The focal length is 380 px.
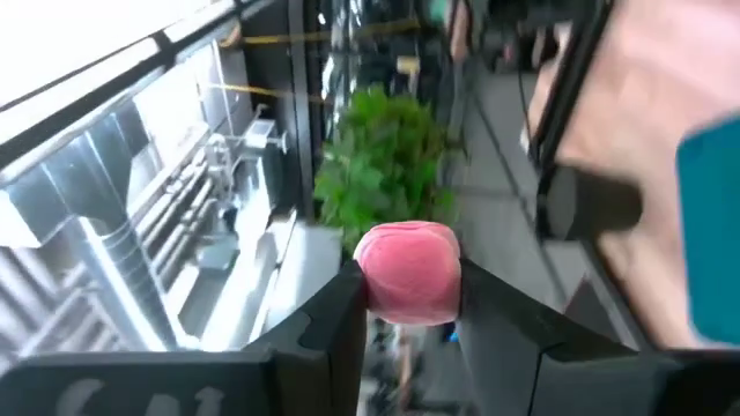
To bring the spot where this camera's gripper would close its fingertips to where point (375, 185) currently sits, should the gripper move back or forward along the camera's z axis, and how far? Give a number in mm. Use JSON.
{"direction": "forward", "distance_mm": 301}

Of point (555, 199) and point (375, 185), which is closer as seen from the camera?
point (375, 185)

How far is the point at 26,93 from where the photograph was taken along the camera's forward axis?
4.715ft

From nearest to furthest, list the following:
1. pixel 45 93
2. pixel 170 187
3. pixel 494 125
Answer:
1. pixel 45 93
2. pixel 170 187
3. pixel 494 125

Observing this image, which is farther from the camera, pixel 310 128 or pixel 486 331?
pixel 310 128

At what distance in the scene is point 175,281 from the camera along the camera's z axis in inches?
140.99

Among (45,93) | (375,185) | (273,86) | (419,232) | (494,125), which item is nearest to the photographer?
(419,232)

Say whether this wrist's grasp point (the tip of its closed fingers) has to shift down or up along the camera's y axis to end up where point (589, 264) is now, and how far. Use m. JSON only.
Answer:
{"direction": "down", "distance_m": 0.062}

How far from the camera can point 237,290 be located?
4145mm

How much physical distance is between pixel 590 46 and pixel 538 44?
25.2 cm

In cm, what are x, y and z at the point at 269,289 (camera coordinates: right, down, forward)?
(-118.7, 88.7, 427.7)

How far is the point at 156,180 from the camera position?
3146mm

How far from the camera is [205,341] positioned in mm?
3648

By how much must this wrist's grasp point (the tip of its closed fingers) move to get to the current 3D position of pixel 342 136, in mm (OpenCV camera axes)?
(-47, -110, 343)

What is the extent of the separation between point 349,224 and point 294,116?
13.486 ft

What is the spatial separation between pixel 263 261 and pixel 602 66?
13.943 ft

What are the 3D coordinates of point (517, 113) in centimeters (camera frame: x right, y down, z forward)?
(123.2, -84.2, 320.2)

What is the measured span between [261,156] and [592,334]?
4553mm

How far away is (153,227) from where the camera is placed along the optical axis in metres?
3.174

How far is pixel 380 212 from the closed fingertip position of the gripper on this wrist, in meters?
0.318

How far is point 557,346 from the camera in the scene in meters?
0.059

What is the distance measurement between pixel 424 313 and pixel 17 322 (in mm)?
2974

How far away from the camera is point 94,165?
2022 millimetres

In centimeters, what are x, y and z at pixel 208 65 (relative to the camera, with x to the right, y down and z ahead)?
(-157.8, -140.2, 355.5)

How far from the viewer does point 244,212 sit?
4417mm

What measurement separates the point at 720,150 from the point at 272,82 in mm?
4263
